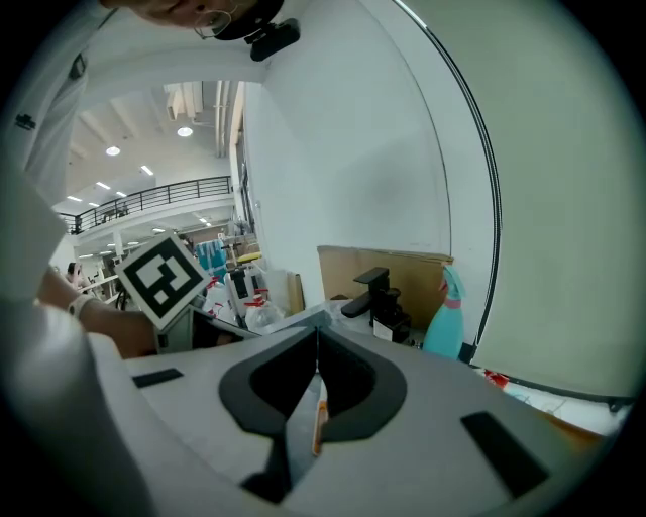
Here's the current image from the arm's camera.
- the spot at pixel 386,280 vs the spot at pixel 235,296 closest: the spot at pixel 386,280
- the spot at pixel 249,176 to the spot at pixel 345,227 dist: 1.938 metres
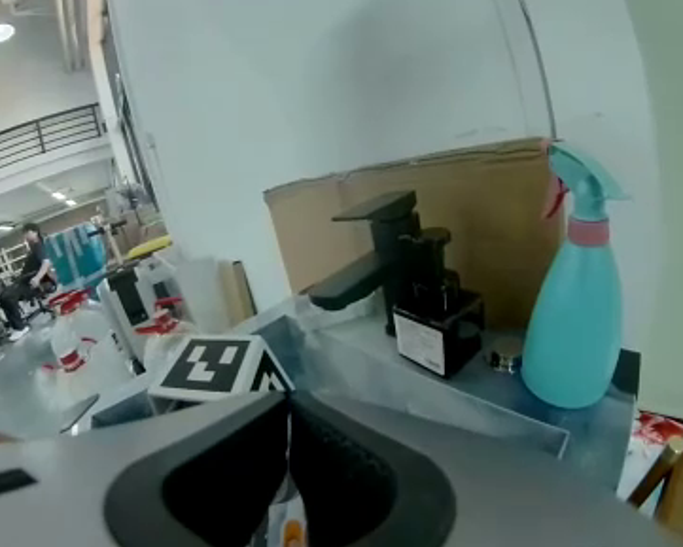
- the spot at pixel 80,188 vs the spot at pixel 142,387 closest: the spot at pixel 142,387
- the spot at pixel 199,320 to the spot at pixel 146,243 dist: 1.348 metres
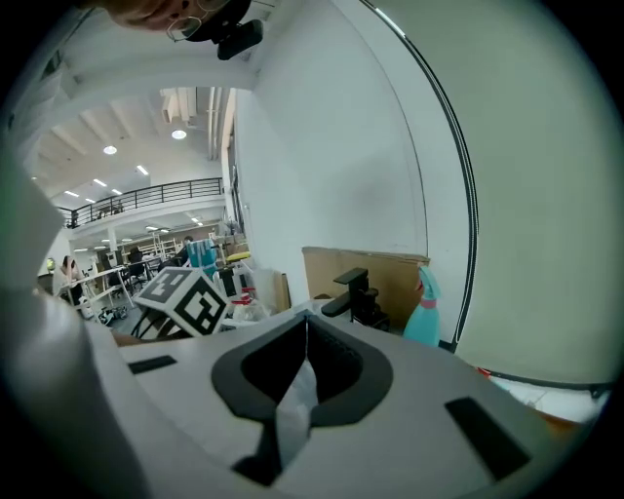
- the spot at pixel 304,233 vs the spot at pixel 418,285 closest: the spot at pixel 418,285
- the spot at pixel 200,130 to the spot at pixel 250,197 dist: 5.000 metres
